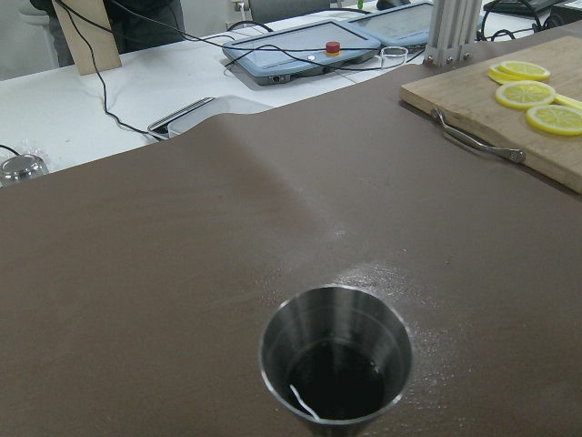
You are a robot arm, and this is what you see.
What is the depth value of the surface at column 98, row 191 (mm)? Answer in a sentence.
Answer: The depth of the surface at column 98, row 191 is 404 mm.
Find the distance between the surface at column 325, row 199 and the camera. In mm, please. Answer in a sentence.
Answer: The surface at column 325, row 199 is at a depth of 375 mm.
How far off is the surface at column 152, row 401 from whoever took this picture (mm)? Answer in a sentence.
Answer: The range from the camera to the surface at column 152, row 401 is 240 mm.
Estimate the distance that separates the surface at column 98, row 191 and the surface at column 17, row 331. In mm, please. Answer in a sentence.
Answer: Between the surface at column 98, row 191 and the surface at column 17, row 331, the distance is 159 mm.
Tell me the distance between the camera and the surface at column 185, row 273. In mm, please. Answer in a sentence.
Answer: In camera coordinates, the surface at column 185, row 273 has a depth of 315 mm.
